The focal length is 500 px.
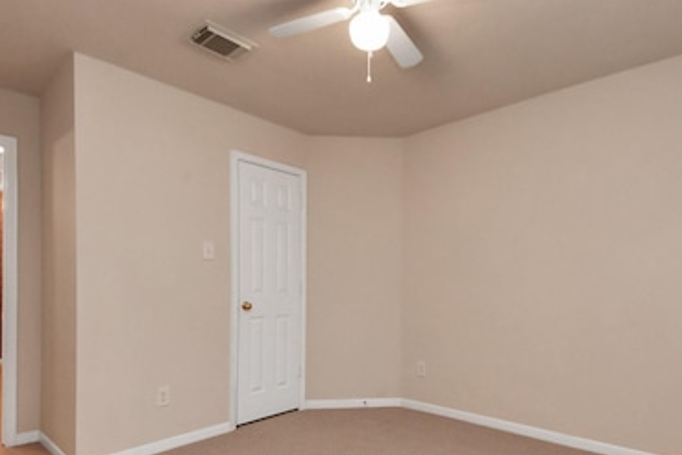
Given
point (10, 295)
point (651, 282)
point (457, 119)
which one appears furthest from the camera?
point (457, 119)

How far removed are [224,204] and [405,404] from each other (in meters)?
2.30

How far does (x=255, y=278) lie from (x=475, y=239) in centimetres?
179

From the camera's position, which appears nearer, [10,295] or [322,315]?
[10,295]

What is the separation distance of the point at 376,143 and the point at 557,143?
1620 mm

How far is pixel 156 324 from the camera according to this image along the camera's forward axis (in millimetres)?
3302

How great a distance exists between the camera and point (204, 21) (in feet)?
8.91

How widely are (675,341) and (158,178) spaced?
3403mm

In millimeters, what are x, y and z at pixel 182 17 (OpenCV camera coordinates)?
(-791, -1034, 2687)

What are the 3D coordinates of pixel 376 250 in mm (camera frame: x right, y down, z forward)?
(326, 229, 4470)

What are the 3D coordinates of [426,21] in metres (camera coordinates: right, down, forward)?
(0.44, -1.02, 2.62)

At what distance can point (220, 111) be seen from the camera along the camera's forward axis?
3861mm

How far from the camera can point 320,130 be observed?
4.43 meters

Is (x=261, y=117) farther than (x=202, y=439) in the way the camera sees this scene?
Yes

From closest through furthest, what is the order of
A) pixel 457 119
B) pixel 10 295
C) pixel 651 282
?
pixel 651 282, pixel 10 295, pixel 457 119

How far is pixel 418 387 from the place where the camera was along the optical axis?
420 cm

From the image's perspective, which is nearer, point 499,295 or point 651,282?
point 651,282

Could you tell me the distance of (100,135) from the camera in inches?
125

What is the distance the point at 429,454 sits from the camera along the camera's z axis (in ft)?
10.1

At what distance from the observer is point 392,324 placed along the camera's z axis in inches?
173

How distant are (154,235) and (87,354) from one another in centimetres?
84

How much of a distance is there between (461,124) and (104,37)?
8.46ft

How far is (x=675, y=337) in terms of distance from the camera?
2797 millimetres
